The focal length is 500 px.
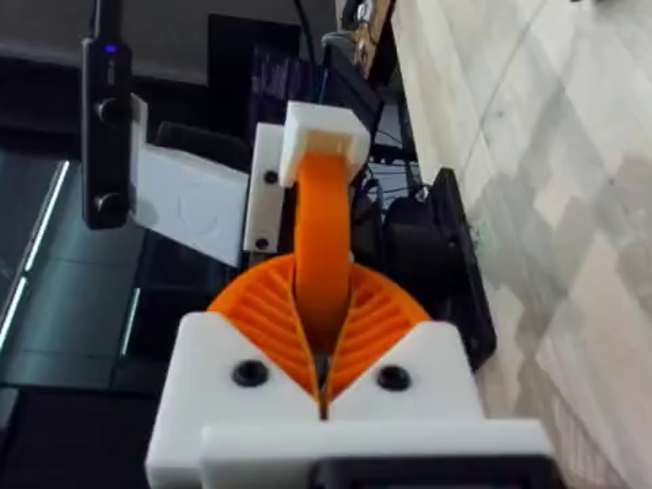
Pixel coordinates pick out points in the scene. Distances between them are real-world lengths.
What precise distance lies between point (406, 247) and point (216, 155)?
17.4 centimetres

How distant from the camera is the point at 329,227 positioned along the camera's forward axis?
15.9 cm

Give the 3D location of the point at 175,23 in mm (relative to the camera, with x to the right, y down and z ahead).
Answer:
(-896, -1319, 2917)

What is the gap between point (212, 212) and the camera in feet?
1.022

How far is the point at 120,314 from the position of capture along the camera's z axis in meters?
3.227

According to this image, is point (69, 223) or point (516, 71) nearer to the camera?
point (516, 71)

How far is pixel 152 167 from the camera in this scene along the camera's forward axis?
1.061ft

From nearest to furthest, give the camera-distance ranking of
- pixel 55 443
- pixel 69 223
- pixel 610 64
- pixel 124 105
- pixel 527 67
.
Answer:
pixel 610 64
pixel 124 105
pixel 527 67
pixel 55 443
pixel 69 223

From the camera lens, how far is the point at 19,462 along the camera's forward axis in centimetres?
153.8

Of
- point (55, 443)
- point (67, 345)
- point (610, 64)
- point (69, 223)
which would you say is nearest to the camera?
point (610, 64)

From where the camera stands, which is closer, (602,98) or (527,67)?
(602,98)

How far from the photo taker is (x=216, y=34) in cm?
183.8

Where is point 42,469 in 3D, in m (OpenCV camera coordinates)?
(-0.892, 0.708, 1.545)

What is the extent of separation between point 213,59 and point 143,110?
5.631ft

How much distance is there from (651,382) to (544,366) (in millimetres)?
83

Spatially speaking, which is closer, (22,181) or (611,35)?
(611,35)

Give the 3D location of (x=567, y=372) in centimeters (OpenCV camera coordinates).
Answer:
(14.0, 7.5, 29.5)

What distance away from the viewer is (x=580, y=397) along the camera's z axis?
28.2cm

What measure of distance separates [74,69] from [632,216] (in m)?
3.532

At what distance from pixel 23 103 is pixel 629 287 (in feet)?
11.503

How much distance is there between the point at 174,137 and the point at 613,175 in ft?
0.892

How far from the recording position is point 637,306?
0.816 feet

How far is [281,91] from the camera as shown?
116.4cm
